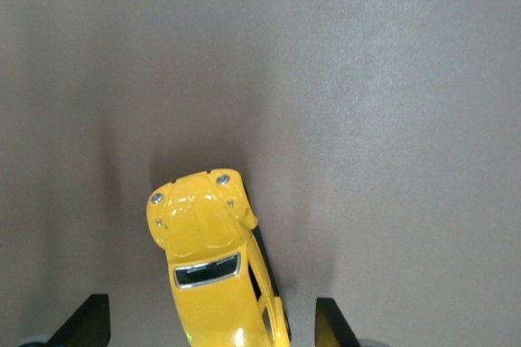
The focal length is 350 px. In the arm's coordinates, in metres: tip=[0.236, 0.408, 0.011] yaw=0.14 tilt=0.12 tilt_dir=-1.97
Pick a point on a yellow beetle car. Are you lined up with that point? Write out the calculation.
Yellow beetle car: at (202, 221)
Spot straight below the gripper: (212, 317)
Offset right in the image ≈ -0.002 m
Offset up in the image ≈ 0.048 m
Image right, in the arm's axes = (cos(yaw), sin(yaw)) = (cos(0.14), sin(0.14)) = (0.990, 0.140)
Image up, in the arm's axes = (-sin(yaw), cos(yaw)) = (-0.140, 0.990)
Move = offset right × image right + offset up × image up = -0.002 × (0.990, 0.140) + 0.048 × (-0.140, 0.990) = (-0.009, 0.047) m
New position = tip + move = (0.236, 0.408) + (-0.009, 0.047) = (0.227, 0.455) m
Length of the move = √((-0.009)² + 0.047²) = 0.048 m
Lined up (within 0.02 m)? 0.048 ≥ 0.02, so no
